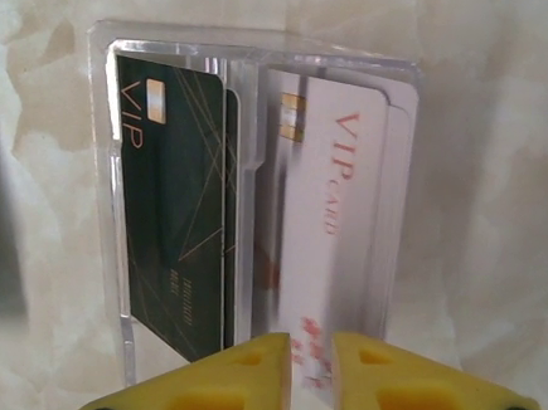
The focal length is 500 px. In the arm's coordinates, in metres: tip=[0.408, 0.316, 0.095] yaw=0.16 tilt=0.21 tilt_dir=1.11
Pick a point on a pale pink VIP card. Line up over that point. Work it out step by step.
Pale pink VIP card: pixel (333, 121)
Going straight down, the gripper lands at: (297, 281)
Offset right in the picture ≈ 0.008 m
Offset up in the picture ≈ 0.040 m
Picture right, in the arm's axes = (cos(yaw), sin(yaw)) = (cos(0.16), sin(0.16)) = (0.987, 0.159)
Picture up, in the arm's axes = (-sin(yaw), cos(yaw)) = (-0.159, 0.987)
Move = offset right · picture right + offset up · picture up = 0.008 · (0.987, 0.159) + 0.040 · (-0.159, 0.987) = (0.002, 0.041) m
Goal = tip + move = (0.408, 0.316) + (0.002, 0.041) = (0.410, 0.357) m
Distance to move = √(0.002² + 0.041²) = 0.041 m
Lined up already (within 0.02 m)? 0.041 ≥ 0.02, so no
